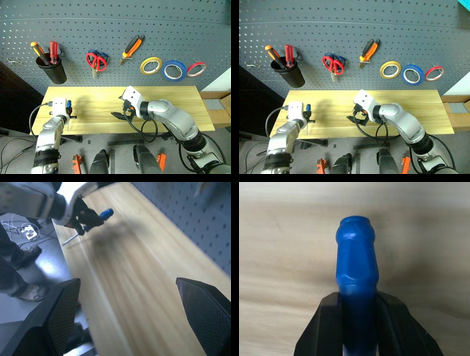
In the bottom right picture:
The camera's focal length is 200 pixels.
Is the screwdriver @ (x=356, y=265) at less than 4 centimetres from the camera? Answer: No
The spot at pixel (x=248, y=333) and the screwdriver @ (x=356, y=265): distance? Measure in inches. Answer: Around 3.5 inches.
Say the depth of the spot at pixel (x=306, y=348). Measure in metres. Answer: 0.062 metres or so.
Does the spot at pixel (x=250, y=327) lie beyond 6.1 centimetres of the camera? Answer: Yes
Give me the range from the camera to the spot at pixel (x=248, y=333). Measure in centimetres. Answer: Depth: 12.4 centimetres.
